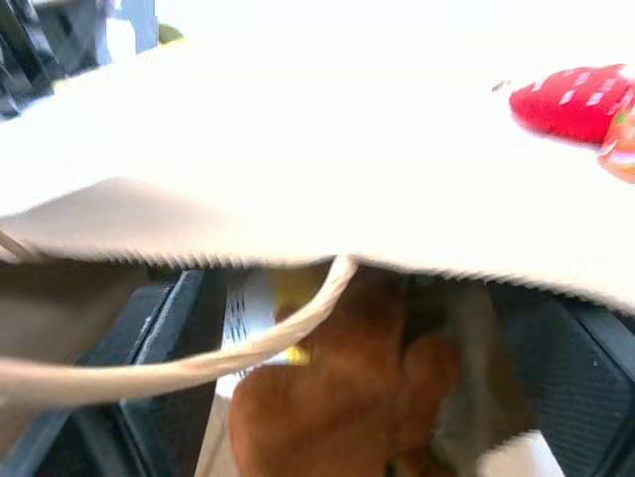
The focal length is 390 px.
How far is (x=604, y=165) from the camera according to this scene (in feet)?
1.013

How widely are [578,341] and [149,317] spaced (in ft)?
0.232

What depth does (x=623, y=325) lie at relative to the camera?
0.062m

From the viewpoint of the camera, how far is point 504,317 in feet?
0.266

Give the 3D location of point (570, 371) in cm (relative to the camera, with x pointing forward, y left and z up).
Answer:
(6.6, -4.4, -2.3)

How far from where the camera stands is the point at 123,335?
0.060 metres

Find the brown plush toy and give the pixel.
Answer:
[327,397]

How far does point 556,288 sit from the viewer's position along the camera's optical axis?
6.9 cm

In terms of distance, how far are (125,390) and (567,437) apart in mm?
73

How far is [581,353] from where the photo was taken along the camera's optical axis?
0.063 m

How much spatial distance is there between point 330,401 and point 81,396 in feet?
0.228

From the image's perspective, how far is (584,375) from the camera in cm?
6.2

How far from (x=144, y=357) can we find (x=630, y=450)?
0.075 metres

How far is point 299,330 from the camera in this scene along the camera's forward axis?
0.064m

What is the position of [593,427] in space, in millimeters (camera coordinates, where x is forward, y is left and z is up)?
(61, -45, -30)
